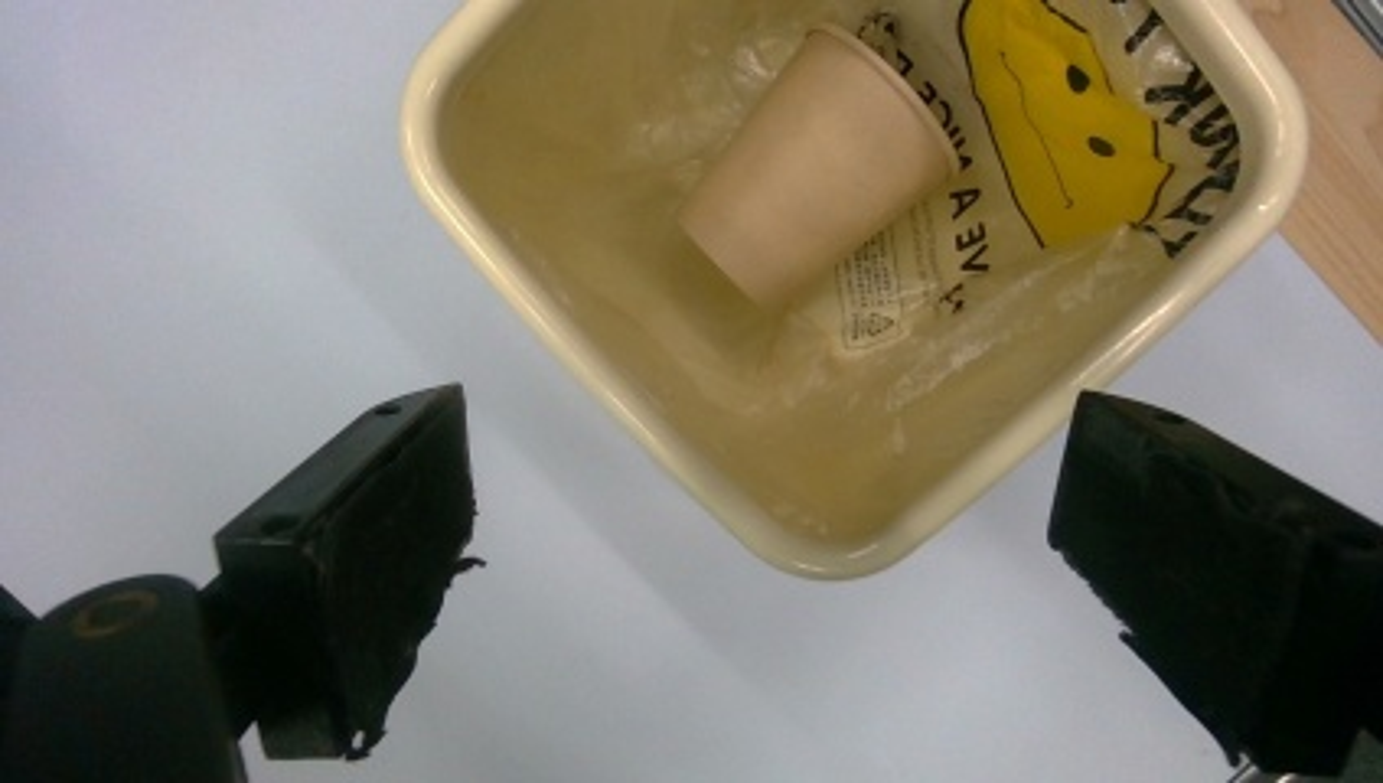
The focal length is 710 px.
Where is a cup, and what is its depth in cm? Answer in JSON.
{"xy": [836, 154], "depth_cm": 22.8}
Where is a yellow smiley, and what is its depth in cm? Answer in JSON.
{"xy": [1087, 171], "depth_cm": 21.2}
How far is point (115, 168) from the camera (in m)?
0.29
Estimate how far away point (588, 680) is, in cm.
31.3
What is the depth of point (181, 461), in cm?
30.1
